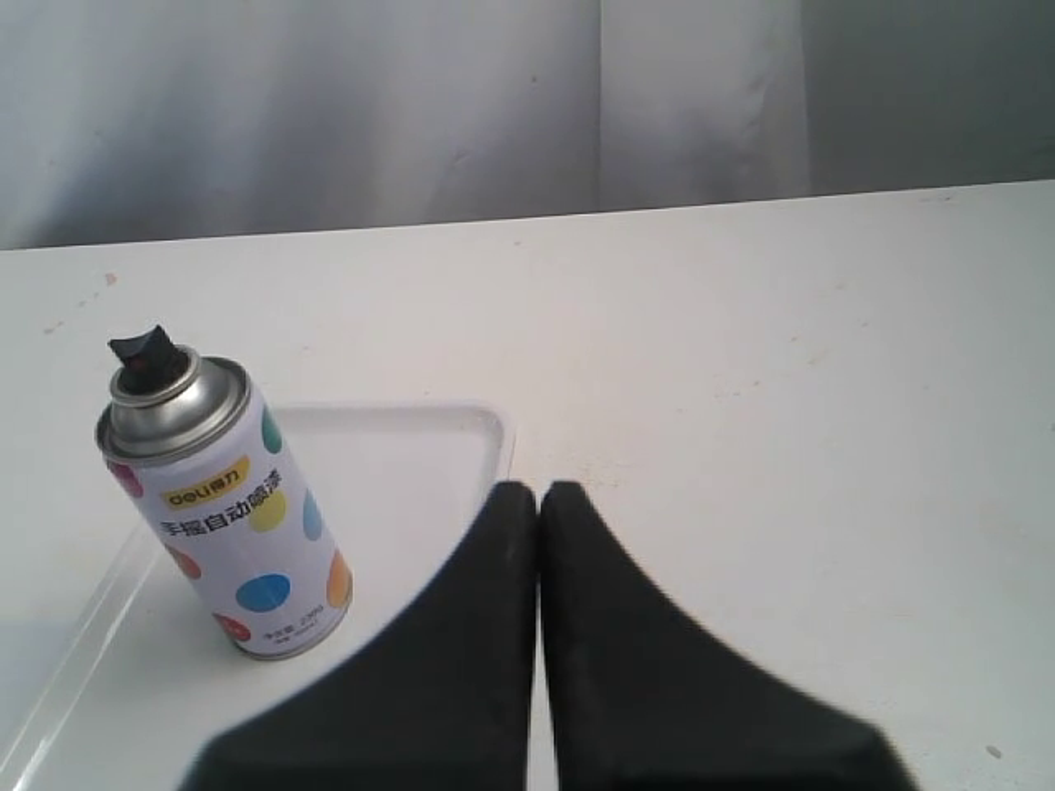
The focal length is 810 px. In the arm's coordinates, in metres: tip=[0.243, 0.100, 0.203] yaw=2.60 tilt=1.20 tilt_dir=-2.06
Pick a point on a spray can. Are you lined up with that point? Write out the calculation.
Spray can: at (223, 519)
Spot straight below the gripper: below the image
Offset right in the image ≈ -0.133 m
Offset up in the image ≈ 0.126 m
Image right, in the arm's axes = (cos(yaw), sin(yaw)) = (cos(2.60), sin(2.60)) = (-0.857, 0.516)
Image up, in the arm's axes = (-sin(yaw), cos(yaw)) = (-0.516, -0.857)
Move = offset right · image right + offset up · image up = -0.133 · (-0.857, 0.516) + 0.126 · (-0.516, -0.857) = (0.049, -0.177) m
Target = tip + move = (0.243, 0.100) + (0.049, -0.177) = (0.292, -0.077) m
Distance to move = √(0.049² + (-0.177)²) = 0.184 m
Lined up (within 0.02 m)? 0.184 ≥ 0.02, so no
